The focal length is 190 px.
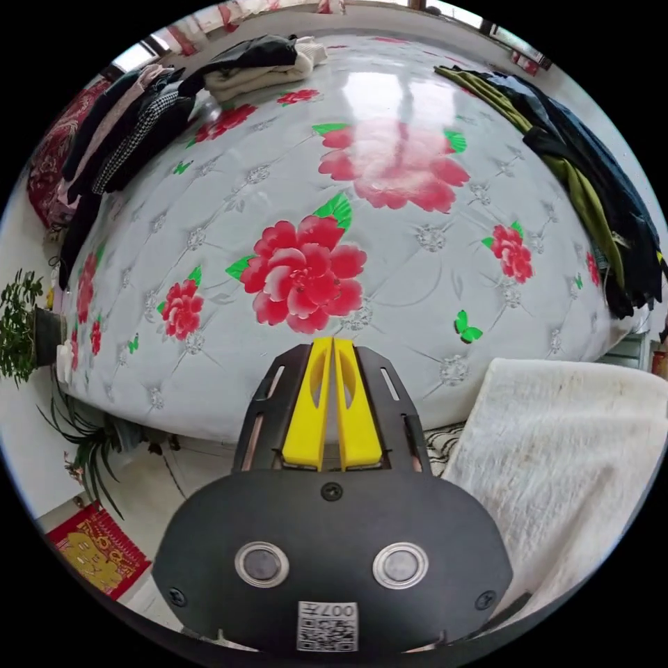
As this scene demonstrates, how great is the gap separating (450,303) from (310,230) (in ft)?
0.491

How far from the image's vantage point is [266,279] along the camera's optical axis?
0.173m

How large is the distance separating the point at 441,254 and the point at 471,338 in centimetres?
8.6

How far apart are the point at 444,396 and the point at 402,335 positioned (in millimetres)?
72

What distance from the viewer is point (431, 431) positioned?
0.562ft

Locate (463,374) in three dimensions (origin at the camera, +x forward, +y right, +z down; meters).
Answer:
(0.162, 0.120, 0.034)

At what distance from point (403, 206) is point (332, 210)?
2.84 inches

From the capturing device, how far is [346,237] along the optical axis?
0.168 metres

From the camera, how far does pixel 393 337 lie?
0.544 feet

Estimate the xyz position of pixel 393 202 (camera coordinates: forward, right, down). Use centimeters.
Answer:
(16.5, 5.6, -13.8)

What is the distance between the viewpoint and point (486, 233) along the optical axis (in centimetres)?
16.0

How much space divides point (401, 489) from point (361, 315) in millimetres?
138

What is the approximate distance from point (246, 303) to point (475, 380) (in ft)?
0.775

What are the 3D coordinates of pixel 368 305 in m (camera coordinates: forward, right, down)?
(0.167, 0.027, -0.030)

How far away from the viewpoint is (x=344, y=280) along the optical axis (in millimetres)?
169

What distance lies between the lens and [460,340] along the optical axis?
163 mm

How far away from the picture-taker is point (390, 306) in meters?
0.166

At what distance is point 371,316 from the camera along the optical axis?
16.7 cm
